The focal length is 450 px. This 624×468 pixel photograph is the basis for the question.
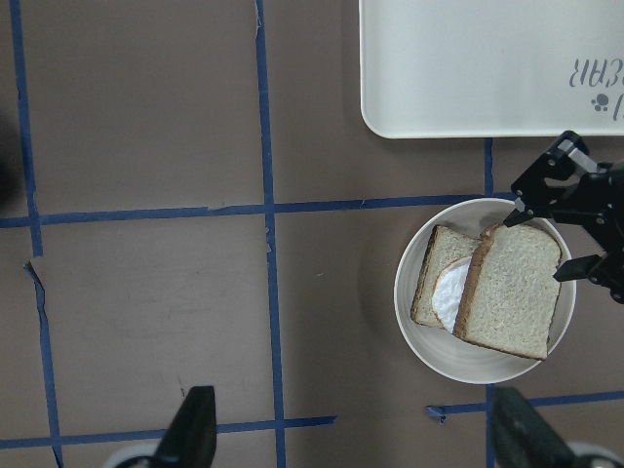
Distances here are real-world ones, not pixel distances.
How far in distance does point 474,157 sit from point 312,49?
0.680ft

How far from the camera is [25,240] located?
46.1cm

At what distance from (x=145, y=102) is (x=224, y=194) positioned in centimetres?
12.1

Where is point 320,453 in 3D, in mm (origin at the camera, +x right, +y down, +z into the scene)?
(6, 243, 504)

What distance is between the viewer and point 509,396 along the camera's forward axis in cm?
13.6

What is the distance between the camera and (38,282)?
466 mm

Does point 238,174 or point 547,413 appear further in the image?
point 547,413

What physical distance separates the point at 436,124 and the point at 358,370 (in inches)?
11.05

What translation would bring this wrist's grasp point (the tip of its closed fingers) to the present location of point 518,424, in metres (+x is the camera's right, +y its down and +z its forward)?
(0.044, -0.005, -0.035)

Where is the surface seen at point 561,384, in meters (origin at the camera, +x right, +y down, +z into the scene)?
(0.285, 0.172, 0.522)

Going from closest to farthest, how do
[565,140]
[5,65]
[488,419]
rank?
[565,140]
[5,65]
[488,419]

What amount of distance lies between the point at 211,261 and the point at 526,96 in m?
0.38

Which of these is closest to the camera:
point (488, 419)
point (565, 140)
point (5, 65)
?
point (565, 140)

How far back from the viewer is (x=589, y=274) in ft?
1.19

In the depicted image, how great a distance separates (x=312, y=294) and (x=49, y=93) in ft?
1.11

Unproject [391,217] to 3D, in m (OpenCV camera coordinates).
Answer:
(0.083, -0.019, 0.489)

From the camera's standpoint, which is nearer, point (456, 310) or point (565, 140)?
point (565, 140)

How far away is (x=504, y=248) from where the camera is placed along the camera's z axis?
0.46 meters

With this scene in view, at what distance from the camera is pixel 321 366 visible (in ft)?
1.63

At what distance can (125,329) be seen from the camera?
47.7cm

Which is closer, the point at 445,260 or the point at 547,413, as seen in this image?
the point at 445,260

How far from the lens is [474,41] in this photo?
1.565ft

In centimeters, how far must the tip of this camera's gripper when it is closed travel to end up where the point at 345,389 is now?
35.9

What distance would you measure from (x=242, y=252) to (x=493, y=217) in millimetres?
273

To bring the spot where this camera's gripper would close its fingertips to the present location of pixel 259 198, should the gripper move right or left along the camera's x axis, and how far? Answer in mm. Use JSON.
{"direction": "left", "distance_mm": 70}

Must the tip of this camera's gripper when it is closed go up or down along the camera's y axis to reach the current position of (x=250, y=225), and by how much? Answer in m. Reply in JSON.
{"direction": "up", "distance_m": 0.068}

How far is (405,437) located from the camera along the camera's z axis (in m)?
0.51
